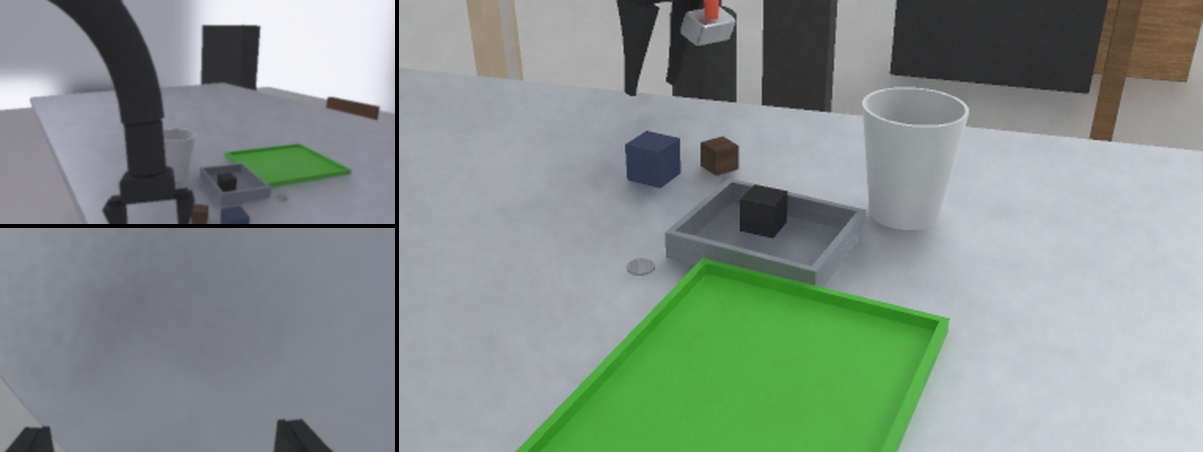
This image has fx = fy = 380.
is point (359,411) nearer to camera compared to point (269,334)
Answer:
No.
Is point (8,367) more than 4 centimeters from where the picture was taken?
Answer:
Yes.
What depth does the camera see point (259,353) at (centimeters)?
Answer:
~10.9 centimeters.
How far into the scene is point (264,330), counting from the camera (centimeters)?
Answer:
~10.6 centimeters.
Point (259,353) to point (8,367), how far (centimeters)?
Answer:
~7.1 centimeters.
